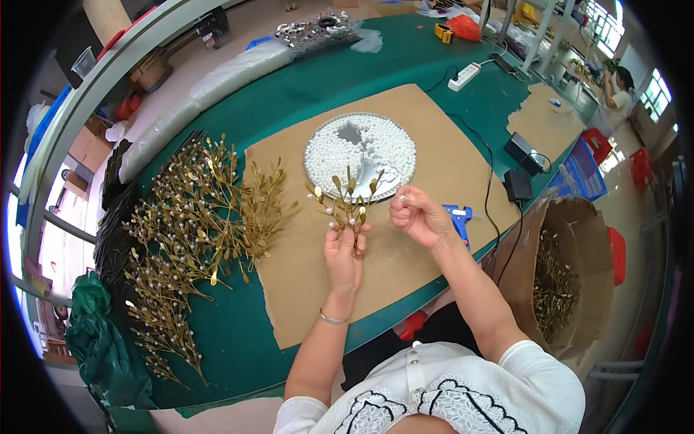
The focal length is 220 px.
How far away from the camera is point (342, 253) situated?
0.37 m

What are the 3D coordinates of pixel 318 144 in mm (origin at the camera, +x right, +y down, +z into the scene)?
(-76, -170, 528)

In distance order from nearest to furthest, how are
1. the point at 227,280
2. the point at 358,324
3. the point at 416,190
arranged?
the point at 416,190, the point at 358,324, the point at 227,280

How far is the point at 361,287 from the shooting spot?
0.41m

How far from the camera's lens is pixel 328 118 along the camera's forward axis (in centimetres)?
57.0

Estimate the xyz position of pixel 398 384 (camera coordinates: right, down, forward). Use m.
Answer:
(0.070, 0.243, 0.240)

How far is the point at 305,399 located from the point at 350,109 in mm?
662

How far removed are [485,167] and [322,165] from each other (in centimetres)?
41.0

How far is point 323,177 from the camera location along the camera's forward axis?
1.621 feet

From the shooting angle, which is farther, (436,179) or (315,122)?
(315,122)

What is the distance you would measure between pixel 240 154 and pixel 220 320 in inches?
17.39

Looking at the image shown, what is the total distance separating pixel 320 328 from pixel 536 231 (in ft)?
1.89

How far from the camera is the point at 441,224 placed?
0.32 m

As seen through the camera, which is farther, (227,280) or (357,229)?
(227,280)

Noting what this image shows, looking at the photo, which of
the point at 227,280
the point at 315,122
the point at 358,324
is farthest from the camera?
the point at 315,122

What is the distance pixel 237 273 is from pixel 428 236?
40.6 centimetres

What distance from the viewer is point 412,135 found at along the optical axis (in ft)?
1.68

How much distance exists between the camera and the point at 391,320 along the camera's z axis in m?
0.39

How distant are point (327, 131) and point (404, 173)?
8.84 inches

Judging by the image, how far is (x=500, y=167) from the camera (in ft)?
1.63

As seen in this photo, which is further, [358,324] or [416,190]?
[358,324]

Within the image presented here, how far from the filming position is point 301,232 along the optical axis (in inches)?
18.31

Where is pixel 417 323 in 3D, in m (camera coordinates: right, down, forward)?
(0.233, 0.379, 0.675)
